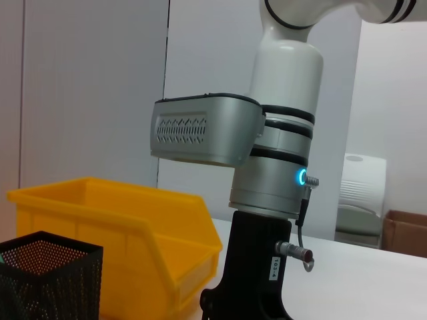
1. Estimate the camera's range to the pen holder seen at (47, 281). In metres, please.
0.289 metres
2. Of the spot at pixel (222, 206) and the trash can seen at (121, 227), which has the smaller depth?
the trash can seen at (121, 227)
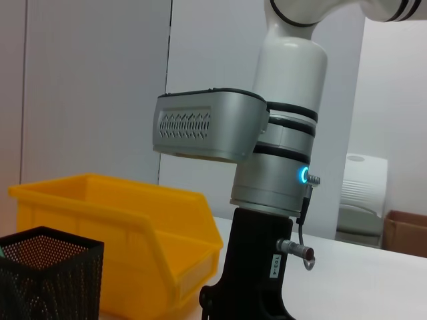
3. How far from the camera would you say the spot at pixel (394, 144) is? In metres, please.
2.834 metres
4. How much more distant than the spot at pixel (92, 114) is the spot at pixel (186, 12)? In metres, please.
0.204 metres
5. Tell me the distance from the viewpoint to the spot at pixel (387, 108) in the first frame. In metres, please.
2.831 metres
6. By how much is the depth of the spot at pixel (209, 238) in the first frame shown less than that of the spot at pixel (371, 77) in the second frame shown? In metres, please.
2.318 metres
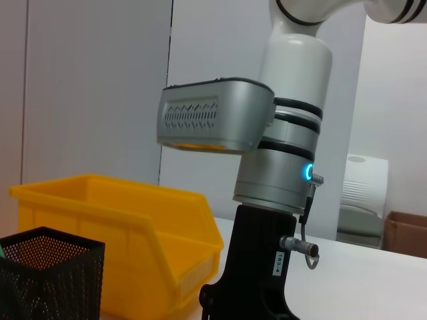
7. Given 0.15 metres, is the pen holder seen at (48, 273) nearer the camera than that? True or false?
false
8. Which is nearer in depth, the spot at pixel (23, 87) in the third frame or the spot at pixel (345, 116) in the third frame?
the spot at pixel (23, 87) in the third frame
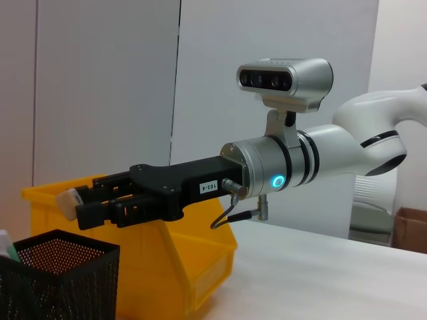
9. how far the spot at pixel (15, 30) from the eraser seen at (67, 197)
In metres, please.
0.270 metres
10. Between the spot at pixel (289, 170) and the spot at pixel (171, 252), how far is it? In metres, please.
0.139 metres
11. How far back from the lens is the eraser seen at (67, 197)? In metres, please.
0.346 metres
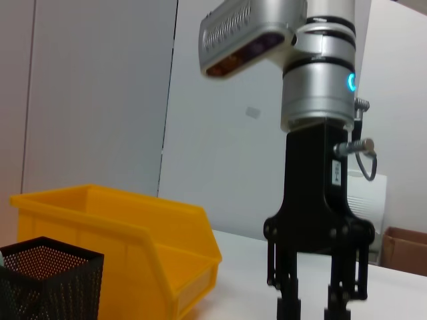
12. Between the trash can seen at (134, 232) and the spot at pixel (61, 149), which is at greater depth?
the spot at pixel (61, 149)
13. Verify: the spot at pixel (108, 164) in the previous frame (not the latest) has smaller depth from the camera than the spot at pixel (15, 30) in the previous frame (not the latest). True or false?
false
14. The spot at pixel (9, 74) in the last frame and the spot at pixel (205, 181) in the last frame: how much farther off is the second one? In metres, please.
0.390 metres
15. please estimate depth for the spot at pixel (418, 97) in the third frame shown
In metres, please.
2.768 metres
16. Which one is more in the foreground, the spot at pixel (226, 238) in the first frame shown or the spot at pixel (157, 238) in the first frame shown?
the spot at pixel (157, 238) in the first frame shown
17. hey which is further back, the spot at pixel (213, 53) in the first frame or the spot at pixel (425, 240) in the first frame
the spot at pixel (425, 240) in the first frame
